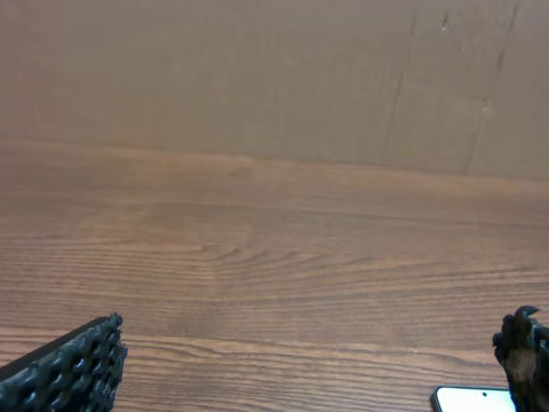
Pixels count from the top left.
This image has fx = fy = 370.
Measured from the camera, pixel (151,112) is 60.2 cm away.
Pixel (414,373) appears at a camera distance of 27.8 cm.
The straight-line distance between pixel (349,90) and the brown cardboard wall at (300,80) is 7.8 cm.
